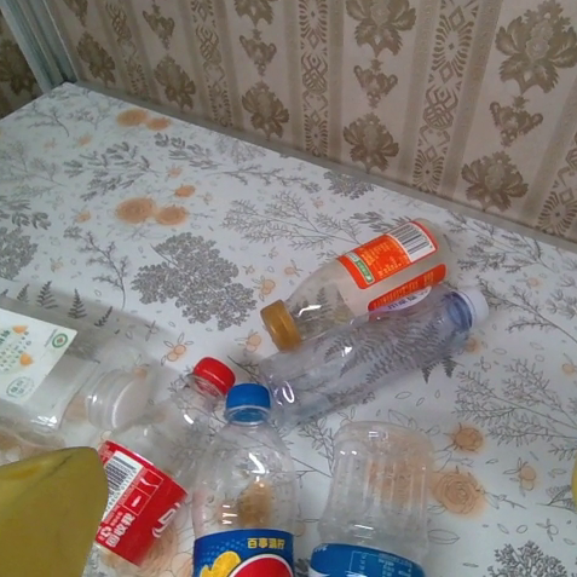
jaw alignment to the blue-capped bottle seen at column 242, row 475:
left 5.6 centimeters; down 15.6 centimeters
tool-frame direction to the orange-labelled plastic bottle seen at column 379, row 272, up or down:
down
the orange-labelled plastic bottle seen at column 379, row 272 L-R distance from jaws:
right 3.6 centimeters
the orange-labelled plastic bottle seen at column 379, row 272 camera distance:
36.5 centimeters
